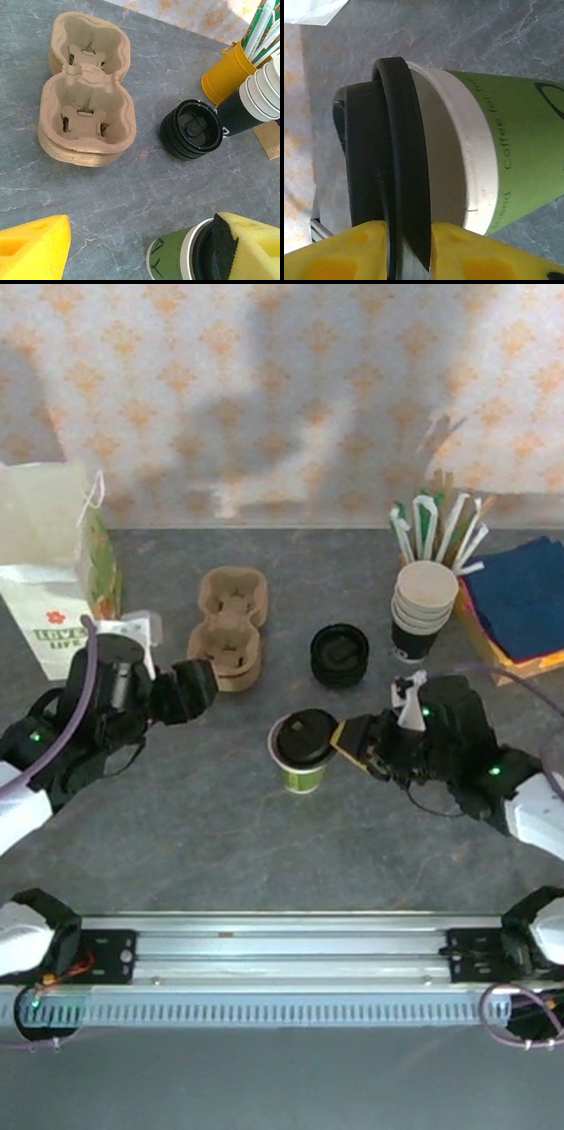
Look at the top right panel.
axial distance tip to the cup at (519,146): 3.7 cm
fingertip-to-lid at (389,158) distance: 2.3 cm
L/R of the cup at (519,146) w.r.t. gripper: right
